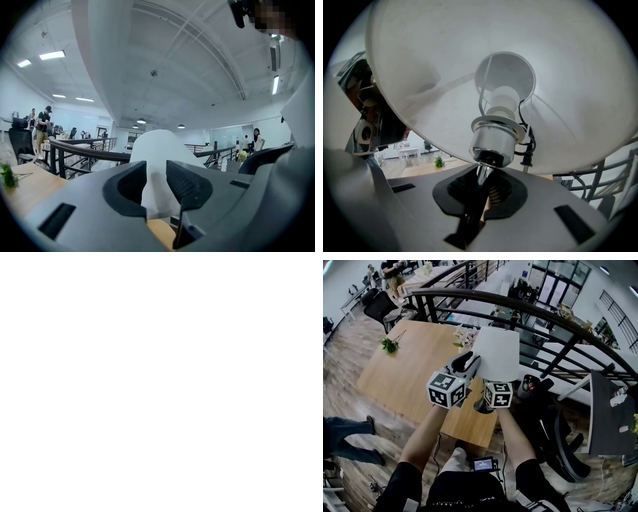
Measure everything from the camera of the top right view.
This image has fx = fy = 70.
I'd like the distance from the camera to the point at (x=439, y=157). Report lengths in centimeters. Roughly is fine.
83 cm.
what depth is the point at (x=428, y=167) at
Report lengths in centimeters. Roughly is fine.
73 cm.
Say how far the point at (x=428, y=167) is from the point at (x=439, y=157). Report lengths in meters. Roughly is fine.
0.18 m.
